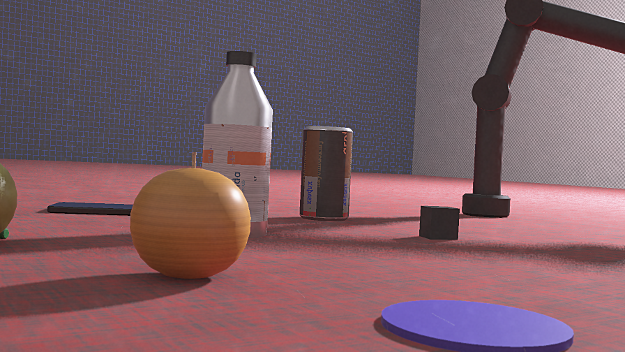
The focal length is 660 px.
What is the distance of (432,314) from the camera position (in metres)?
0.330

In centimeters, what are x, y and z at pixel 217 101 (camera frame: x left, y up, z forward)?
(9.1, 7.2, 63.9)

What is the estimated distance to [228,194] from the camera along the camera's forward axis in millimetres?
399

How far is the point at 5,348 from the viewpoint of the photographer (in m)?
0.254

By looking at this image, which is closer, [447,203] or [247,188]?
[247,188]

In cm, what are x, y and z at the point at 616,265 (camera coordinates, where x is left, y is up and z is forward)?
(-26.4, -7.7, 57.3)

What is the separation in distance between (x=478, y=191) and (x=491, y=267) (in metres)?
0.570

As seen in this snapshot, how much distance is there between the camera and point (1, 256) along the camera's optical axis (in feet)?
1.516

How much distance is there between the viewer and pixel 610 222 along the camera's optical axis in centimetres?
107.9

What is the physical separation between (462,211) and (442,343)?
829 millimetres

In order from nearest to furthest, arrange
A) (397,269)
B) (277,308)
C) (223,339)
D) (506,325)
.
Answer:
(223,339) → (506,325) → (277,308) → (397,269)

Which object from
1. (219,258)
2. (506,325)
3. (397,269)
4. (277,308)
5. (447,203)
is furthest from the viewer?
(447,203)

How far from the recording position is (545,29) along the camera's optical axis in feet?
3.448

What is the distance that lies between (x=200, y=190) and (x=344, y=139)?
0.482 m

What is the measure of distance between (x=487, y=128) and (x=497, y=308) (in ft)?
2.479

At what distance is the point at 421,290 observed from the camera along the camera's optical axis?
412mm

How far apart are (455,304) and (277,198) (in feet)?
3.123

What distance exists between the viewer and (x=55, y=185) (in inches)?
53.35

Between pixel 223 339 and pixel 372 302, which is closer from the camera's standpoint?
pixel 223 339

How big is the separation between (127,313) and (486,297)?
211 millimetres

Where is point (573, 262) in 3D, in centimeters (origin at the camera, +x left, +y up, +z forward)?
(-22.8, -7.5, 57.8)

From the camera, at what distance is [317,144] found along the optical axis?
2.794 ft
